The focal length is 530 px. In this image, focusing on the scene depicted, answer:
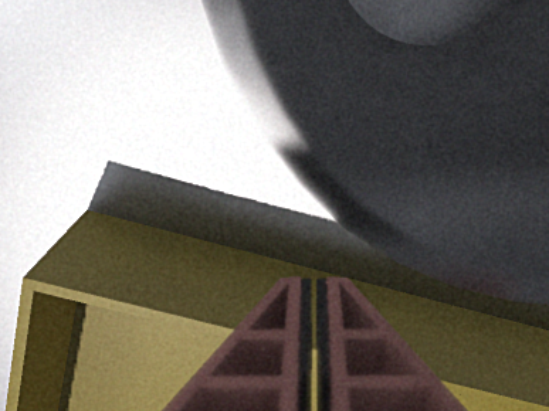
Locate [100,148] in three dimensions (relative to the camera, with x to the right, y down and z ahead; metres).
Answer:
(-0.048, -0.016, 0.151)

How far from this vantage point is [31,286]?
129mm

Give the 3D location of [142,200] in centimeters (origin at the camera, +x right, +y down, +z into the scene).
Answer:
(-3.8, -0.2, 15.7)

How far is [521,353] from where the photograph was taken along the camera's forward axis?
0.498 ft

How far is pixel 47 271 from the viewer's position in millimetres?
132

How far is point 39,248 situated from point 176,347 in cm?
5.2

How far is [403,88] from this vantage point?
0.096 m

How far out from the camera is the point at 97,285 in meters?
0.132

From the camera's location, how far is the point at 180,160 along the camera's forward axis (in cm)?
15.1

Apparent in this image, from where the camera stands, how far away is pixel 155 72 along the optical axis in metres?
0.141

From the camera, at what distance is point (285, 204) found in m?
0.155
